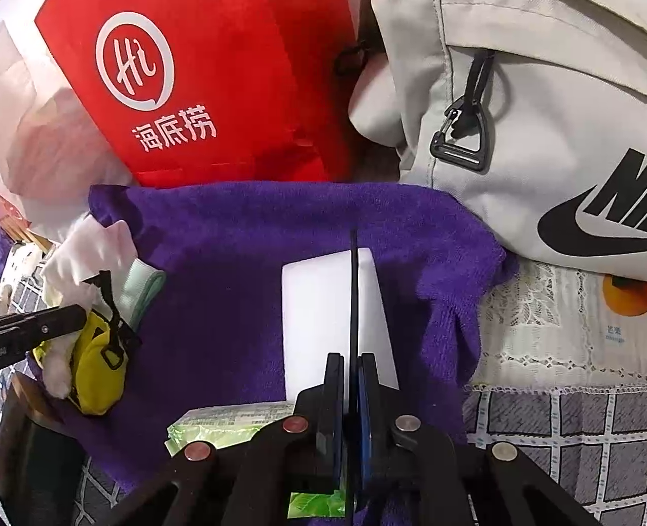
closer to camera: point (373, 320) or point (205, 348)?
point (373, 320)
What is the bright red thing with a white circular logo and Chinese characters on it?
It's a red bag with "Hi" in its logo.
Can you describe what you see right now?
My black gripper is over a cluttered surface with a purple cloth, a white block-like object and a green and white packet, with a red bag and a pale grey Nike bag behind them.
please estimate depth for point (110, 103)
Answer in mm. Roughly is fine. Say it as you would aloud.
one hundred ninety-two millimetres
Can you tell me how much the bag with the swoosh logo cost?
No, I can't tell its price from what I see.
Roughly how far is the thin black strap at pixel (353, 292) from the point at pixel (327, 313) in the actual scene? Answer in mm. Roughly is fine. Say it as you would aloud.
eighteen millimetres
